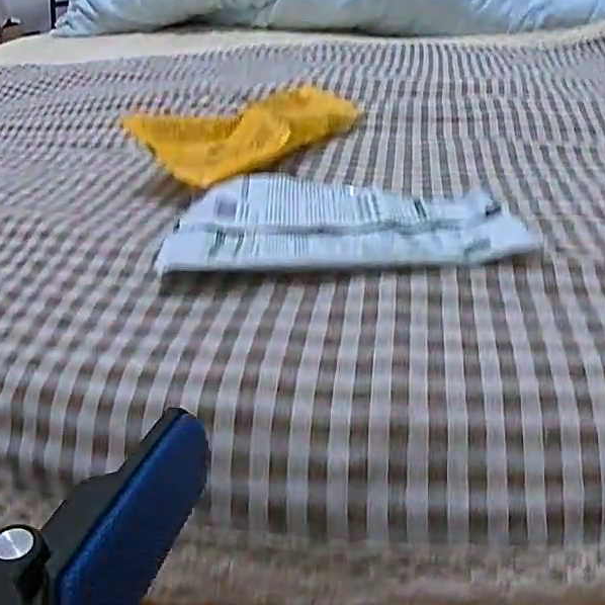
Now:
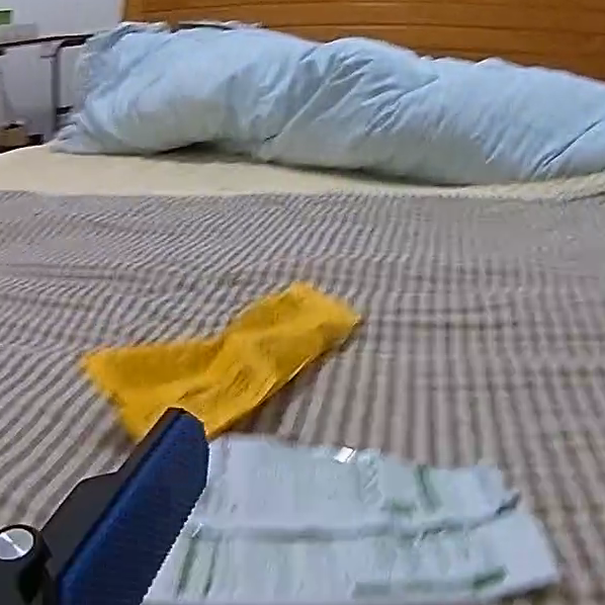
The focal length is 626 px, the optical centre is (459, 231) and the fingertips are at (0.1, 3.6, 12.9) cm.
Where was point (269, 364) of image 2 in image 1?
[284, 126]
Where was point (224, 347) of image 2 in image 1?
[242, 120]
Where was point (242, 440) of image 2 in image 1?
[261, 178]
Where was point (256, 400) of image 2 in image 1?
[273, 152]
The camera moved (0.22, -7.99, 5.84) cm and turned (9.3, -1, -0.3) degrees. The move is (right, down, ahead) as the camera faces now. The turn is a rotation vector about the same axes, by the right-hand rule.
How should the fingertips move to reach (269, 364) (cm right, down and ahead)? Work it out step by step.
Same point in image 1: (284, 126)
Lens distortion: too large to triangulate
Depth by eye ≈ 34.6 cm
Right of the camera ≈ -11.0 cm
Down from the camera ≈ 7.7 cm
From the fingertips = (right, down, depth) - fingertips = (-11.0, 7.7, 34.6) - (0.1, 3.6, 12.9) = (-11.1, 4.1, 21.7) cm
Between the fingers? no
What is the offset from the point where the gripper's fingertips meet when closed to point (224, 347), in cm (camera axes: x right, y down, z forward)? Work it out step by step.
Same point in image 1: (242, 120)
Lens distortion: too large to triangulate
Depth by eye ≈ 35.4 cm
Right of the camera ≈ -14.2 cm
Down from the camera ≈ 7.0 cm
From the fingertips = (right, down, depth) - fingertips = (-14.2, 7.0, 35.4) - (0.1, 3.6, 12.9) = (-14.3, 3.4, 22.5) cm
Between the fingers? no
